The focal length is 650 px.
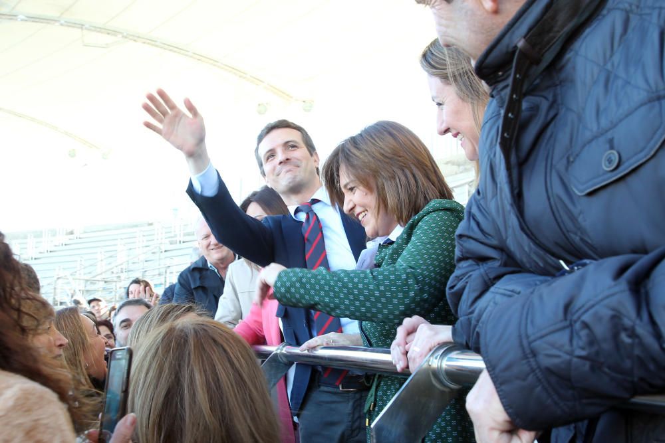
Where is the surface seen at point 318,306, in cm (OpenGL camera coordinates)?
(-3, -20, -153)

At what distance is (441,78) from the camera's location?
1.60m

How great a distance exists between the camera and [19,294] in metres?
1.29

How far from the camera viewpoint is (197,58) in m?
12.4

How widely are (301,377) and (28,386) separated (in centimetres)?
100

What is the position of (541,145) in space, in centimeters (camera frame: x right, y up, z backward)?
(30, 11, -93)

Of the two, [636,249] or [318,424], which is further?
[318,424]

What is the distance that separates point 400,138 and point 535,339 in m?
1.19

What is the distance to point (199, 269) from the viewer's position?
12.2 ft

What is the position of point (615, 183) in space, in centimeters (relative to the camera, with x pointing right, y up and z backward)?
(35, 5, -81)

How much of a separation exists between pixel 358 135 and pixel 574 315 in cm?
129

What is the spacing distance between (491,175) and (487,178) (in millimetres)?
12

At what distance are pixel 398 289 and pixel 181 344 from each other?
0.50 meters

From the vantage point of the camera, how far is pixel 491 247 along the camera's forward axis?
1103 millimetres

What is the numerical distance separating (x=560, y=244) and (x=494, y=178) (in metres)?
0.17

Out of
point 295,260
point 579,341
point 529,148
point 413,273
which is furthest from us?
point 295,260

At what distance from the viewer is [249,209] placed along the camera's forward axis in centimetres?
333

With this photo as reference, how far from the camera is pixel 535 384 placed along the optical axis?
0.78 meters

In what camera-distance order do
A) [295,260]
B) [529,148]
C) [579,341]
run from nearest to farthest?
[579,341]
[529,148]
[295,260]

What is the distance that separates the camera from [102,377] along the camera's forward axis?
9.50ft

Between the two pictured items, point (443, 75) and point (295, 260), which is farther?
point (295, 260)

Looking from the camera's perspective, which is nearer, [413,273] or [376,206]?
[413,273]

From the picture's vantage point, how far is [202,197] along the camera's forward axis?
86.7 inches
